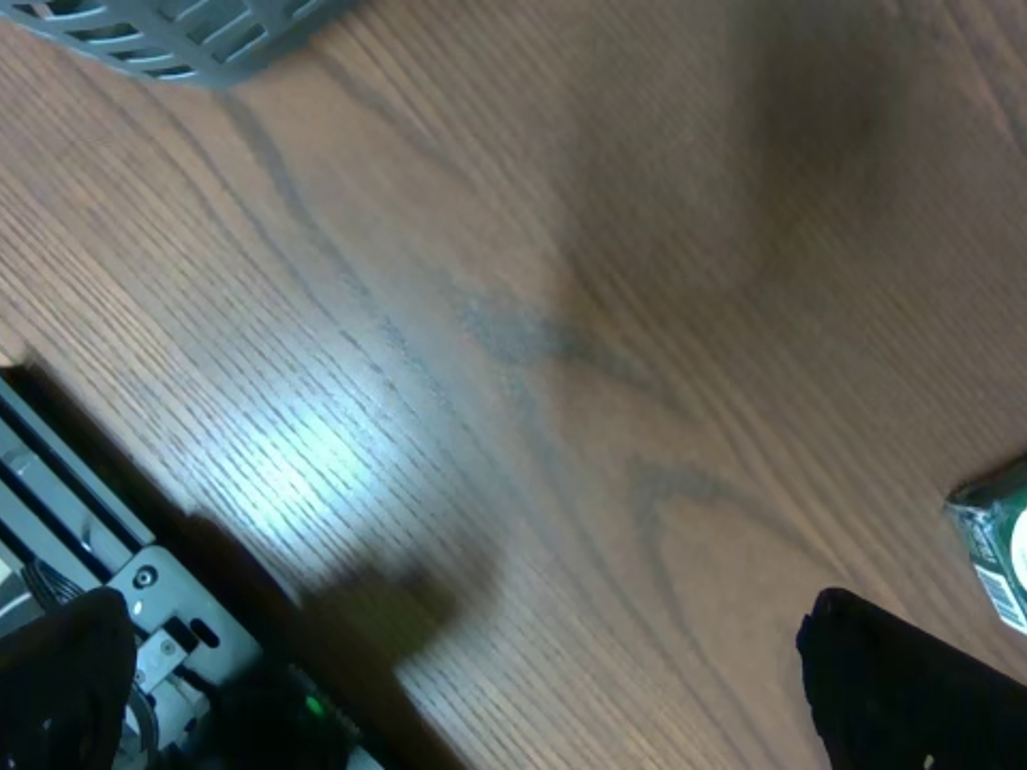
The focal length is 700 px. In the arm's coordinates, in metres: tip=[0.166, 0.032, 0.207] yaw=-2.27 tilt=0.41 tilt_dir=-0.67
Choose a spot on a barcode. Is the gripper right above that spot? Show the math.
Barcode: pixel (995, 584)
Spot straight below the gripper: (466, 435)
Offset right in the image ≈ 0.230 m
Offset up in the image ≈ -0.062 m
Image right, in the arm's axes = (cos(yaw), sin(yaw)) = (cos(-2.27), sin(-2.27)) = (-0.644, -0.765)
Image up, in the arm's axes = (-sin(yaw), cos(yaw)) = (0.765, -0.644)
Move = offset right × image right + offset up × image up = 0.230 × (-0.644, -0.765) + (-0.062) × (0.765, -0.644) = (-0.196, -0.136) m
Target = tip + move = (0.166, 0.032) + (-0.196, -0.136) = (-0.030, -0.104) m
Distance to move = √((-0.196)² + (-0.136)²) = 0.239 m
Lined up (within 0.02 m)? 0.239 ≥ 0.02, so no
